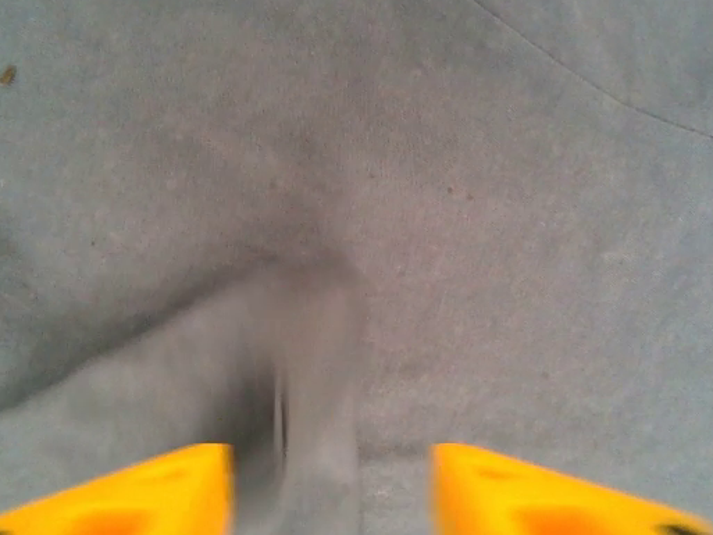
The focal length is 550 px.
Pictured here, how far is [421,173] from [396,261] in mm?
25

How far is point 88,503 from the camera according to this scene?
2.69 inches

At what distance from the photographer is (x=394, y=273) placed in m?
0.150

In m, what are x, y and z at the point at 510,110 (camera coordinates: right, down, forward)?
(0.041, -0.042, 0.149)

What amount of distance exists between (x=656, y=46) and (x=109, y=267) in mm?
159

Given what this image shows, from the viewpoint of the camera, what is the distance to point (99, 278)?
0.438ft

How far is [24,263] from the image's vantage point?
0.423 feet

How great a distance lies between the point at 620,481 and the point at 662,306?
0.191 feet

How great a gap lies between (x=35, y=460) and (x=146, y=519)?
0.092 m

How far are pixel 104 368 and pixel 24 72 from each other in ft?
0.243

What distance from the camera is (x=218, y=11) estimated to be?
0.129 meters

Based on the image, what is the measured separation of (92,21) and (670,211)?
16.5cm

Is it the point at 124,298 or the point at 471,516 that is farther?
the point at 124,298

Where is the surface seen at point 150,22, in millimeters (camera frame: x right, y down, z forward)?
(-49, -58, 126)

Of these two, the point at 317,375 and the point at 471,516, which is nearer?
the point at 471,516

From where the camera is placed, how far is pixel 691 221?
16.7 centimetres

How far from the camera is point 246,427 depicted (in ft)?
0.476

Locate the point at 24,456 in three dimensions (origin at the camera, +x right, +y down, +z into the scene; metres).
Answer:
(-0.086, 0.049, 0.136)

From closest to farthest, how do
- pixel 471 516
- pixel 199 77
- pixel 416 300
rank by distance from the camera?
pixel 471 516 < pixel 199 77 < pixel 416 300

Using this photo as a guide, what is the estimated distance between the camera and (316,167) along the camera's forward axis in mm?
140

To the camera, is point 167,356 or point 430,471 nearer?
point 167,356

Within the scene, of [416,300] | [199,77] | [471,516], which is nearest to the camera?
[471,516]

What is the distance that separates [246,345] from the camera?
14.4cm
